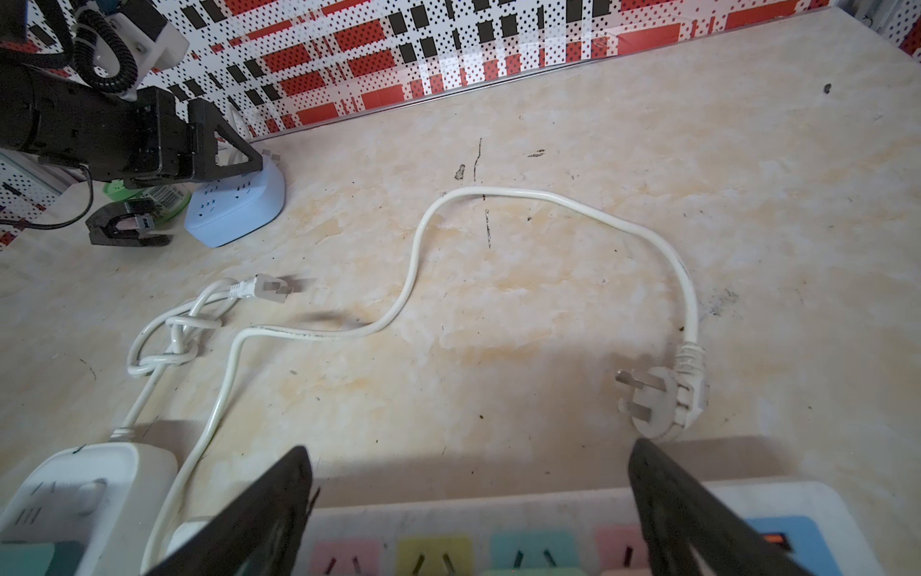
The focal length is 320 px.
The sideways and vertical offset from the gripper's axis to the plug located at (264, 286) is 0.16 m left and 0.04 m down.
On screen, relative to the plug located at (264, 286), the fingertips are lower.
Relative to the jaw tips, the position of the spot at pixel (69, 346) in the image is higher.
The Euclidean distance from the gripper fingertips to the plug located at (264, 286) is 0.24 m.
